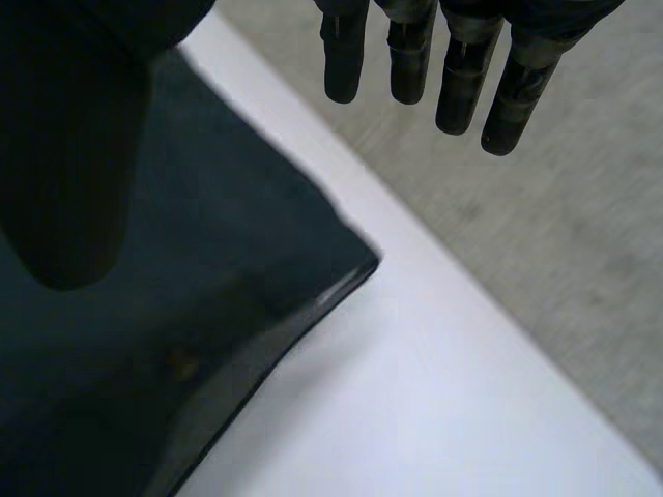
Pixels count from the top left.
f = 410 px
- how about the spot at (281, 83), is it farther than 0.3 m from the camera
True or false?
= true
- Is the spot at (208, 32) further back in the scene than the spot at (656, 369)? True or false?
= true
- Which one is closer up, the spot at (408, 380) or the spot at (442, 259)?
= spot at (408, 380)
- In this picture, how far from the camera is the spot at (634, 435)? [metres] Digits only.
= 0.544
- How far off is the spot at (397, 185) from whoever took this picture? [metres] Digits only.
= 0.663
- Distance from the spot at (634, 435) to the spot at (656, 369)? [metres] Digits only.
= 0.100
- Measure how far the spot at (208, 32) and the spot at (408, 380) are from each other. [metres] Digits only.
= 0.657
